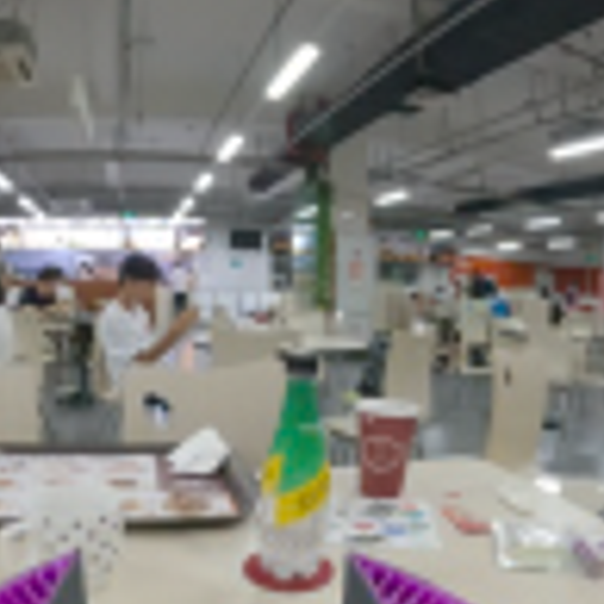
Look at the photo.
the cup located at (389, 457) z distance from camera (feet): 2.3
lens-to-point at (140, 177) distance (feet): 25.1
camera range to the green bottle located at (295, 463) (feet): 1.4
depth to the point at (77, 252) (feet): 23.5
